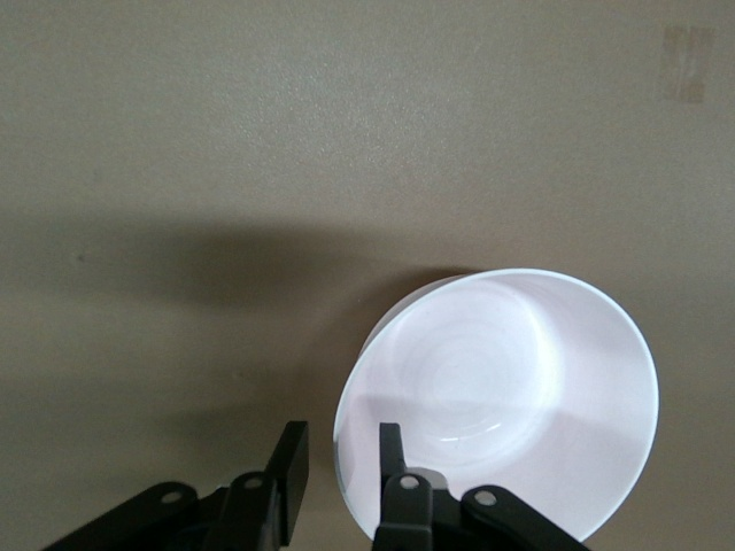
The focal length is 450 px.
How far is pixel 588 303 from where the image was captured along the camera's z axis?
159mm

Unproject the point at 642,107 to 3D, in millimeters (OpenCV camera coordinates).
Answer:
(107, -68, 173)

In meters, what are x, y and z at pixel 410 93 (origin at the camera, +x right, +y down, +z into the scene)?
(0.014, -0.068, 0.160)

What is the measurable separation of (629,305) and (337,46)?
16.0cm

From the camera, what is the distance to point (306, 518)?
19.4 centimetres

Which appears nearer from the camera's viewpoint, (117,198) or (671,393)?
(117,198)

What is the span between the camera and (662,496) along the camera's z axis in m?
0.220

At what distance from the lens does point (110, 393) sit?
0.170 m

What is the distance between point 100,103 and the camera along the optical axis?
0.147 meters

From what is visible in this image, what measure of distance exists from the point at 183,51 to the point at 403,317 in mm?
122

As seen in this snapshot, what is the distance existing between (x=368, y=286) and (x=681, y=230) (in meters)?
0.136

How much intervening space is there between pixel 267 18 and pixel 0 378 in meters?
0.161

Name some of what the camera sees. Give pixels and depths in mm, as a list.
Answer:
- bowl (517, 379): 189 mm

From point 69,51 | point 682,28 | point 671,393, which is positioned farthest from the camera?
point 671,393

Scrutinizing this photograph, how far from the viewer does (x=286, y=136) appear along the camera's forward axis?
0.158 meters

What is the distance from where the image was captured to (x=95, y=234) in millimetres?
156

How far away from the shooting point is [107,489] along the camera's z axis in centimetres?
17.8

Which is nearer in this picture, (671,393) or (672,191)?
(672,191)
